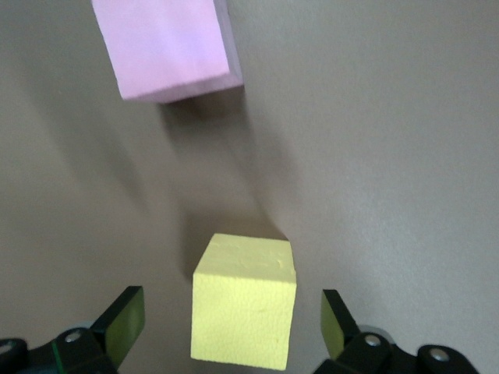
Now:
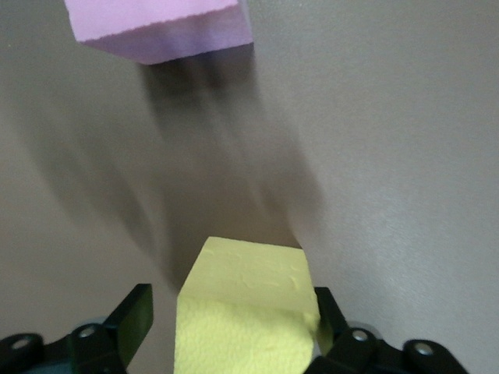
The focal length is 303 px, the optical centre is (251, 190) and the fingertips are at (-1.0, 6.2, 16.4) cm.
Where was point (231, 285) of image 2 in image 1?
[232, 266]
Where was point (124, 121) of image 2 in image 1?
[146, 145]
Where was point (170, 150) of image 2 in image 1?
[182, 166]
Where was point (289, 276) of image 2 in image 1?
[276, 259]
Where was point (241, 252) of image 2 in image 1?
[240, 244]
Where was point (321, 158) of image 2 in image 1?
[307, 166]
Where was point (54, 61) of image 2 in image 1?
[93, 103]
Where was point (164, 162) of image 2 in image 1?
[177, 176]
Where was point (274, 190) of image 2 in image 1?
[264, 195]
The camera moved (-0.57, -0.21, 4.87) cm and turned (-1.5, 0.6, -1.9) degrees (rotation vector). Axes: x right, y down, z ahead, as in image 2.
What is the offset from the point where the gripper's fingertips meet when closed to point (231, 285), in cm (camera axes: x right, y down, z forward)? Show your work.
Match in image 1: (232, 266)
Lens distortion: small
Corrected for the turn = (232, 266) rotated by (1.5, -0.6, 1.9) degrees = (227, 257)
Disparity in y = 257 − 285 = -28 px
Pixels from centre = 257 − 190 = 67 px
Depth = (focal length × move down − pixels from centre × move ahead) / disparity = (303 × (-0.21) − 67 × 4.87) / (-28) = (-63.63 − 326.29) / (-28) = -389.92 / (-28) = 13.9 cm
Right of the camera = (x − centre x) × depth / focal length = (231 − 251) × 13.9 / 303 = -0.9 cm
Down from the camera = (y − centre y) × depth / focal length = (285 − 190) × 13.9 / 303 = 4.4 cm
Offset = (right, down, depth) − fingertips = (-0.9, 4.4, 13.9) − (-1.0, 6.2, 16.4) = (0.1, -1.8, -2.5) cm
Between the fingers? no
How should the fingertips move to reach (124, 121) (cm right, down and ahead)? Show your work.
Match in image 1: (146, 145)
Lens distortion: small
Corrected for the turn = (146, 145) rotated by (1.5, -0.6, 1.9) degrees = (144, 133)
Disparity in x = 144 − 124 = 20 px
Pixels from centre = 144 − 251 = -107 px
Depth = (focal length × move right − pixels from centre × move ahead) / disparity = (303 × (-0.57) − (-107) × 4.87) / 20 = (-172.71 − (-521.09)) / 20 = 348.38 / 20 = 17.4 cm
Right of the camera = (x − centre x) × depth / focal length = (124 − 251) × 17.4 / 303 = -7.3 cm
Down from the camera = (y − centre y) × depth / focal length = (121 − 190) × 17.4 / 303 = -4.0 cm
Offset = (right, down, depth) − fingertips = (-7.3, -4.0, 17.4) − (-1.0, 6.2, 16.4) = (-6.3, -10.2, 1.0) cm
Between the fingers? no
